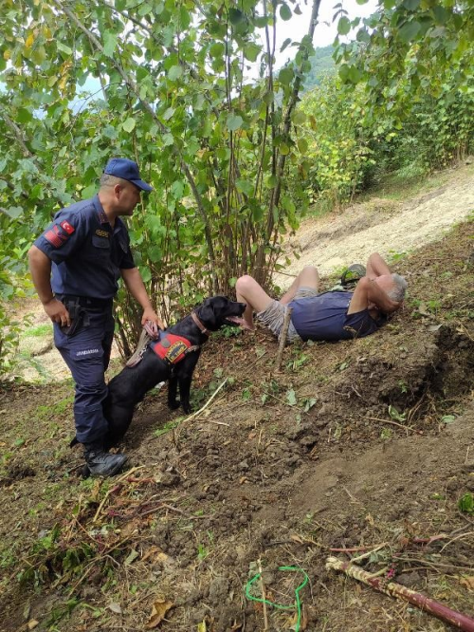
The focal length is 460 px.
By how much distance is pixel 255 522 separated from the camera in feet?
7.09

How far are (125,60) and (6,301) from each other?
108 inches

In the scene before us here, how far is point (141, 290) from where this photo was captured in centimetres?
343

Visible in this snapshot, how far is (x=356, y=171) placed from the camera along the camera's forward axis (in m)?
11.9

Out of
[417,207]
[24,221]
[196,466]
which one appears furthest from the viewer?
[417,207]

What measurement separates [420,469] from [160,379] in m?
1.81

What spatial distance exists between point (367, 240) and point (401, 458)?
6.50m

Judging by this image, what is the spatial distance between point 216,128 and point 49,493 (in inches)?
111

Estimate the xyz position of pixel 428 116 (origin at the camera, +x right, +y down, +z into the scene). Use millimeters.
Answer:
(4502, -4703, 10891)

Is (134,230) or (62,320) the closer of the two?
(62,320)

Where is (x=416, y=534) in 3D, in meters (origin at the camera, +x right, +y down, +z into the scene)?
(0.70, 0.85, 1.80)

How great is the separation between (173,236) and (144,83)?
48.3 inches

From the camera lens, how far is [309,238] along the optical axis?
423 inches

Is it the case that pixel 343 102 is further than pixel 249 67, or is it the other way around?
pixel 343 102

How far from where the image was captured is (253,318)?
14.7 feet

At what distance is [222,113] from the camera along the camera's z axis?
327cm

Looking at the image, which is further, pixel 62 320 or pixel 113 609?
pixel 62 320

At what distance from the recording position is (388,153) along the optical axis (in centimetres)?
1296

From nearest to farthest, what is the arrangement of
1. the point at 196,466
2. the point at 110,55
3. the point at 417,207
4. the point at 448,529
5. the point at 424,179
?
the point at 448,529 → the point at 196,466 → the point at 110,55 → the point at 417,207 → the point at 424,179

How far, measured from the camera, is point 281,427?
2.82 metres

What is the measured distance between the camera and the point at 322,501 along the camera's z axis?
7.13 ft

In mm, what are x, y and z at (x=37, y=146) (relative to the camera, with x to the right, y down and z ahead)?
(-1477, -1252, 3420)

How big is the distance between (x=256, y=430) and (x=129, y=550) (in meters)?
1.01
